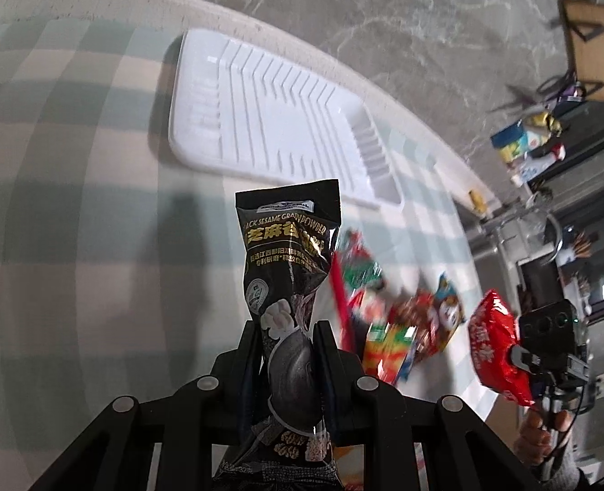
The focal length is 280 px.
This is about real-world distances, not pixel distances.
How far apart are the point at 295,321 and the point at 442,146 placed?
0.737m

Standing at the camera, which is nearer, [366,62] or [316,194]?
[316,194]

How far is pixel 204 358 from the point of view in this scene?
0.165 metres

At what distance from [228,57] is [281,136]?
5.19 inches

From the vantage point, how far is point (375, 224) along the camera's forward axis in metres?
0.369

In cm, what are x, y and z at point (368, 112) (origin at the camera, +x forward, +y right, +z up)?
(44.1, 11.8, 23.3)

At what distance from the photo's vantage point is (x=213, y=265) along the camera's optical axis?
0.197 m

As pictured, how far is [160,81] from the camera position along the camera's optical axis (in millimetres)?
239

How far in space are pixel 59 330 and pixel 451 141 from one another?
33.59 inches

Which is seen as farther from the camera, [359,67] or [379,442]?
[359,67]

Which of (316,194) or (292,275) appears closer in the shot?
(292,275)

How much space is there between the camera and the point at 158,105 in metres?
0.226

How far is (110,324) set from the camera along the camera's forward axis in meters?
0.131

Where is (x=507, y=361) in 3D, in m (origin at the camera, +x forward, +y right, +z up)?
(0.174, 0.177, -0.094)

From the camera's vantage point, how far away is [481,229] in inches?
43.70

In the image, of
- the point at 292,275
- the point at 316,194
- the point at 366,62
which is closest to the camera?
the point at 292,275

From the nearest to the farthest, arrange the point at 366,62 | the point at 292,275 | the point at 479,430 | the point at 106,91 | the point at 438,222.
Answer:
the point at 479,430 → the point at 292,275 → the point at 106,91 → the point at 366,62 → the point at 438,222

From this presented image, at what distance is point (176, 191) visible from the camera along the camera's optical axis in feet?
0.663

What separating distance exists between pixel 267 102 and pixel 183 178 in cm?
19.6

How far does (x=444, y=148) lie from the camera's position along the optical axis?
0.668 metres

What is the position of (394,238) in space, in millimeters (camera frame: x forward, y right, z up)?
(390, 134, 11)

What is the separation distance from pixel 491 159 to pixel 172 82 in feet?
3.238

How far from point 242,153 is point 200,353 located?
0.199 m
